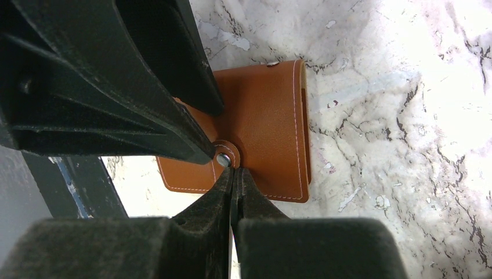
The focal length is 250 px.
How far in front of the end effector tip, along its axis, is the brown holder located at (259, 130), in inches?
0.5

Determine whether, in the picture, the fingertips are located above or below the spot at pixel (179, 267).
above

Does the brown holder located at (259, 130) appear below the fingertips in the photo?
no

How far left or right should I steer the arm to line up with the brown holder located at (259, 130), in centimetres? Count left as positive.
-1.3

